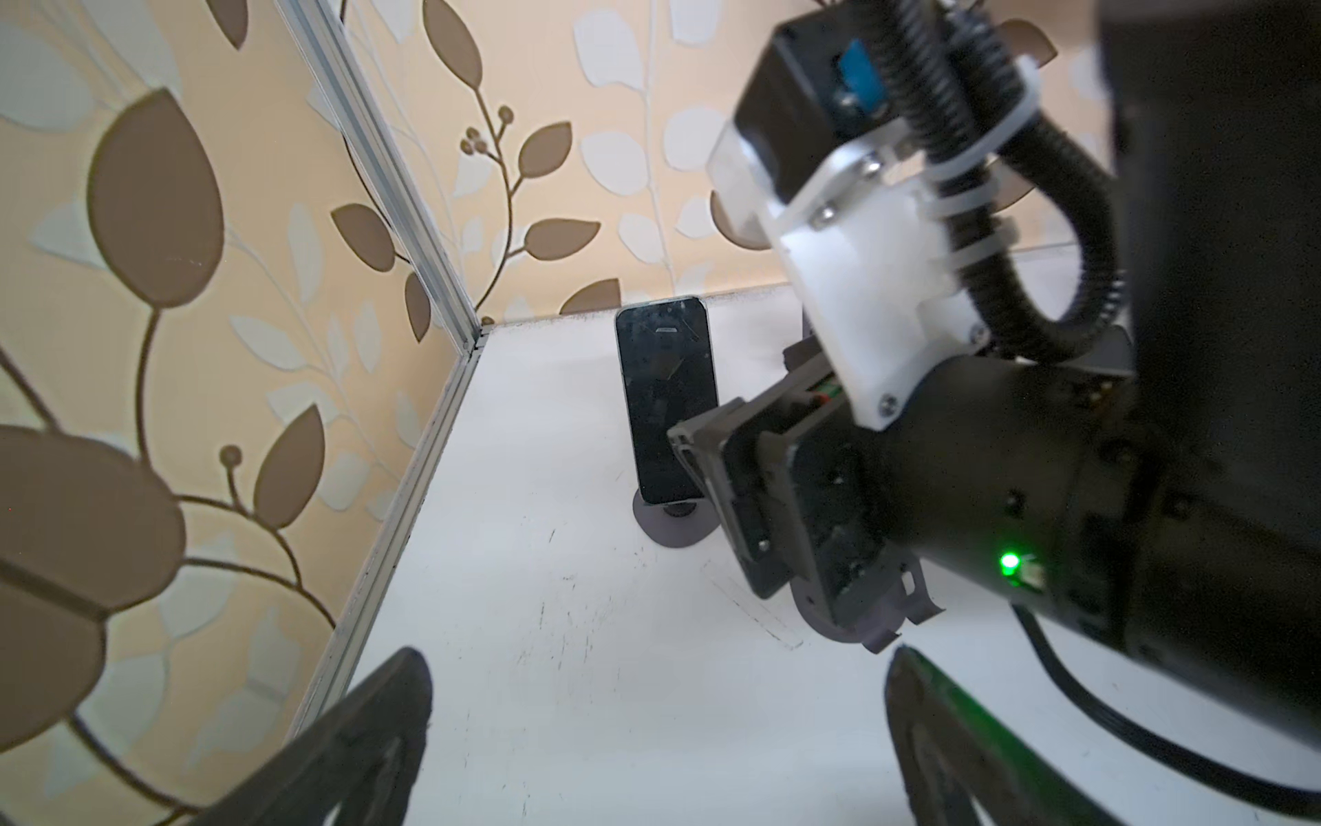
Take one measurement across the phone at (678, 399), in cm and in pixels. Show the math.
Physical size: about 6.8 cm
Opposite edges: (627, 407), (716, 394)
Size in the image = sqrt((716 - 627)^2 + (407 - 394)^2) = 90 px
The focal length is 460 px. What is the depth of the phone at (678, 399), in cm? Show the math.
Depth = focal length * physical size / size in the image = 460 * 6.8 / 90 = 34.8 cm
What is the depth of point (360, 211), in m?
0.532
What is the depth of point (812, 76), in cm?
11.1
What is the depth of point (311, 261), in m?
0.455
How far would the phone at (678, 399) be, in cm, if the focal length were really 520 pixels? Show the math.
Depth = focal length * physical size / size in the image = 520 * 6.8 / 90 = 39.3 cm
